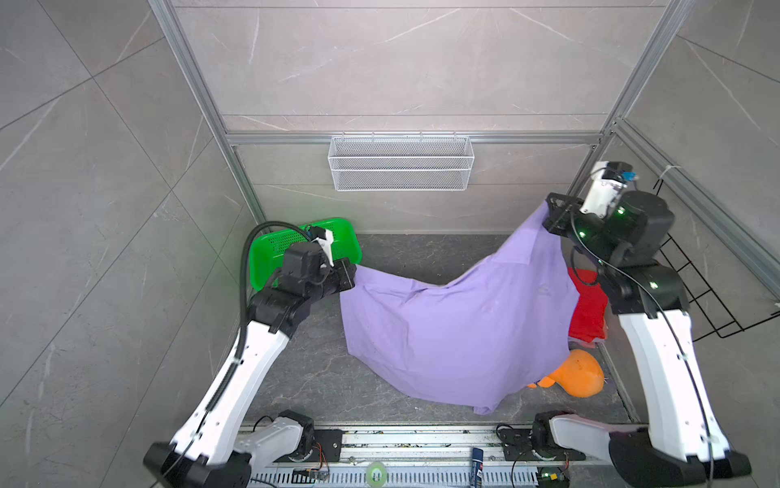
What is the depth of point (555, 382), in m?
0.830
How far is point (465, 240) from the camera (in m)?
1.215
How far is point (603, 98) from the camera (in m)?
0.865
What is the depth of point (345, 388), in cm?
84.6
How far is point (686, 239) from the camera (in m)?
0.700
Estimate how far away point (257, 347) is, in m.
0.436
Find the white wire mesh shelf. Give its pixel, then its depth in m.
(349, 167), 0.897 m
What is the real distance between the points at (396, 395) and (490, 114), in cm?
86.5
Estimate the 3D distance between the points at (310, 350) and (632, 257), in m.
0.830
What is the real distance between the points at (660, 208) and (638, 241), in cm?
5.2
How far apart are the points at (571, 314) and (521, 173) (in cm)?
55.9
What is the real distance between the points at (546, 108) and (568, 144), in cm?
15.9
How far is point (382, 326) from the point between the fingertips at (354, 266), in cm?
16.7
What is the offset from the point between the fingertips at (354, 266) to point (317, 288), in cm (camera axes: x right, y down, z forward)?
-4.6, 3.7, -16.0
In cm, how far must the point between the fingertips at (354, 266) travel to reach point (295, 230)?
18.5
